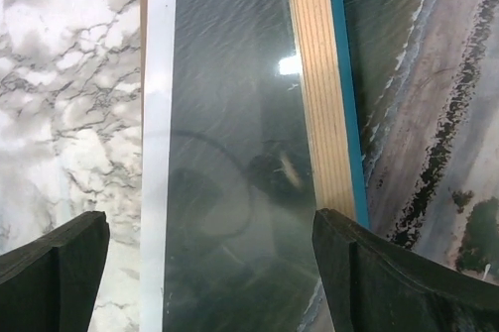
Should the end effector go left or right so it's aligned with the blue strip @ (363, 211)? Right
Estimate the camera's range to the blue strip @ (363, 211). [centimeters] 15.3cm
